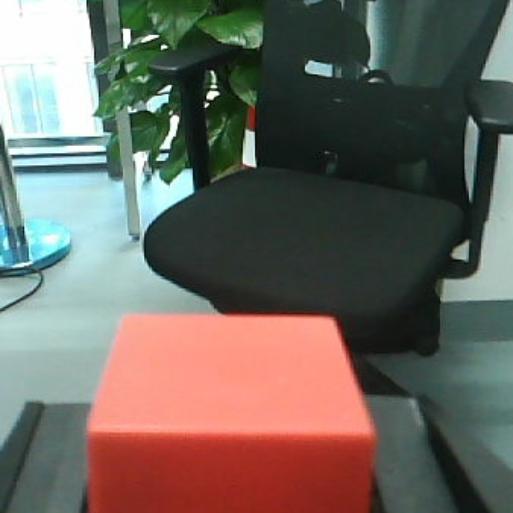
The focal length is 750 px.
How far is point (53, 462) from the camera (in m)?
0.088
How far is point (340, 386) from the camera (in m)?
0.086
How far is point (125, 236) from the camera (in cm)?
228.2
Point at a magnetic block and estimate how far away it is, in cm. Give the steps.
Pixel: (229, 433)
Edges: (90, 475), (371, 475)
Apparent size = 371 - 90 = 281 px
True size ≈ 3.0 cm
Depth = focal length * true size / apparent size = 750 * 3.0 / 281 = 8.0 cm
